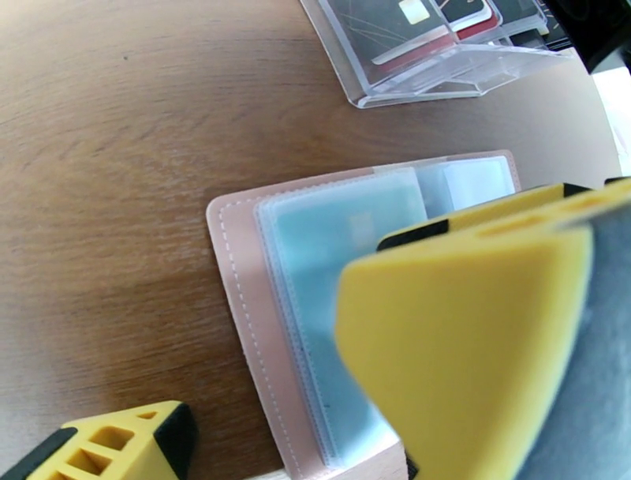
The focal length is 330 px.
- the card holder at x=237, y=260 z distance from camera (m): 0.09
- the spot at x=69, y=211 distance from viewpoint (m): 0.08
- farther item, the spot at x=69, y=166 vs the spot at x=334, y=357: spot at x=334, y=357
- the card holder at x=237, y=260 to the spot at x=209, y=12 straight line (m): 0.09
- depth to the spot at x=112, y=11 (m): 0.08
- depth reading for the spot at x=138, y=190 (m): 0.09
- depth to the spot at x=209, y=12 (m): 0.09
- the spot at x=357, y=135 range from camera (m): 0.11
